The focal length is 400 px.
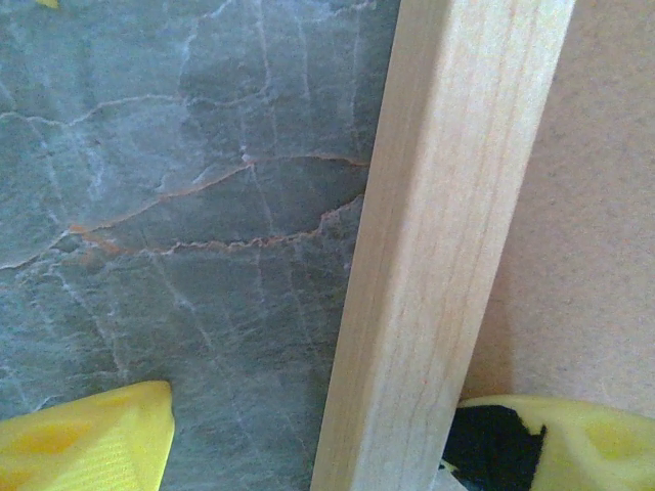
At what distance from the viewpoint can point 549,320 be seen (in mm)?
101

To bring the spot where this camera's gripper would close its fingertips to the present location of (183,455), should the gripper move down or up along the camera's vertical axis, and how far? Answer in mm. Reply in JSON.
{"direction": "down", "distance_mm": 17}

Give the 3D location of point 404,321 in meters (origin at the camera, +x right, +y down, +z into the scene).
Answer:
(0.015, 0.014, 0.074)

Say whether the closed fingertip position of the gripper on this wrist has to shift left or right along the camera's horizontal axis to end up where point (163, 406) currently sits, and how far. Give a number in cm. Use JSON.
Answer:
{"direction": "left", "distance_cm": 3.4}

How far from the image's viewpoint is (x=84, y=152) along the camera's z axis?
0.246 feet

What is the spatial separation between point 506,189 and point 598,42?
40 mm

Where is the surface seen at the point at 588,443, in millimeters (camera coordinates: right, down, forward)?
(40, 30, 60)

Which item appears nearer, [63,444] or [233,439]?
[63,444]

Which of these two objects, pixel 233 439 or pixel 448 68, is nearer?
pixel 448 68

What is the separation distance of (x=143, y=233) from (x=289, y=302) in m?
0.034

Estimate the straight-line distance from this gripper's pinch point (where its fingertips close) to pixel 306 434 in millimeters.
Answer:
16

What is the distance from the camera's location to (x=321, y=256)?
0.288ft

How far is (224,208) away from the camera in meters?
0.082

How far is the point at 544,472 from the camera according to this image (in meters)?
0.064

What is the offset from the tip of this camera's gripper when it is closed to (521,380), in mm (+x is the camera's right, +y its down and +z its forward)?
(51, 1, 12)

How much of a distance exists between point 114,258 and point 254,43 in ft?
0.166

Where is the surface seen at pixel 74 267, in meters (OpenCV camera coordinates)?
(-0.051, 0.004, 0.082)

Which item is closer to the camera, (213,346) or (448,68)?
(448,68)

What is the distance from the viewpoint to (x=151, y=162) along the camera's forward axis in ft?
0.253

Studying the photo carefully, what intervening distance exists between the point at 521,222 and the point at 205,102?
0.237 feet

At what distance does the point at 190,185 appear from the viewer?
0.261ft

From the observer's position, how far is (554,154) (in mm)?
87

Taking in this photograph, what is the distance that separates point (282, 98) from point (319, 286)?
0.040 m

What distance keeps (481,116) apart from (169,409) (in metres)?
0.085

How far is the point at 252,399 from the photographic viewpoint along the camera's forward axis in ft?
0.316
